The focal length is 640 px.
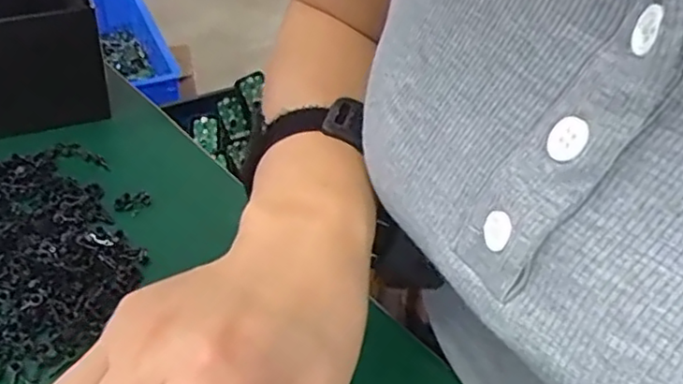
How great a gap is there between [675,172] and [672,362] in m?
0.044

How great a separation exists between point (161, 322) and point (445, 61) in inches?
4.75

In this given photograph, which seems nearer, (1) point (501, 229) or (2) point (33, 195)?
(1) point (501, 229)

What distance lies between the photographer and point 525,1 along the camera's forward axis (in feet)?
0.636

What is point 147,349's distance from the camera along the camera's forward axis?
17.3 cm

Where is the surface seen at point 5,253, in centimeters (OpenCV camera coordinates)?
(-18.5, 3.3, 32.5)

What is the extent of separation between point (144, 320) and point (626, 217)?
13.3 cm

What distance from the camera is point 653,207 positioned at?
0.558ft

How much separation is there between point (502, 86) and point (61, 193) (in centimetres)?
28.8

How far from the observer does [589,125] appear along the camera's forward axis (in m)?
0.175

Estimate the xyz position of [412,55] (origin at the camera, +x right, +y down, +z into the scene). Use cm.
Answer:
(2.2, -4.5, 22.8)

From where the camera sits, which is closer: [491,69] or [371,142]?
[491,69]

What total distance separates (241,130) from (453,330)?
621mm

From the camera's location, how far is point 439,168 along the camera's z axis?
0.217 meters

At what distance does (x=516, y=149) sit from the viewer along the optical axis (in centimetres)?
19.3

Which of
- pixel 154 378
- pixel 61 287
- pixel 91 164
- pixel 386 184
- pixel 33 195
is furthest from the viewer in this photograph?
pixel 91 164

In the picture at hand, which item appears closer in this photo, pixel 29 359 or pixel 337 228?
pixel 337 228

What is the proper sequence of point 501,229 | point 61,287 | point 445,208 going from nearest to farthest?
point 501,229 → point 445,208 → point 61,287

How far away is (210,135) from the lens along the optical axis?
0.847 m

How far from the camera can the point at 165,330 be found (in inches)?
6.98

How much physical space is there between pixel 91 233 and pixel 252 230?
154mm

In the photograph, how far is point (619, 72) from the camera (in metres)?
0.170

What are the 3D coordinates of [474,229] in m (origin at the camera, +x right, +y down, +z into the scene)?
(0.039, 0.012, 0.202)
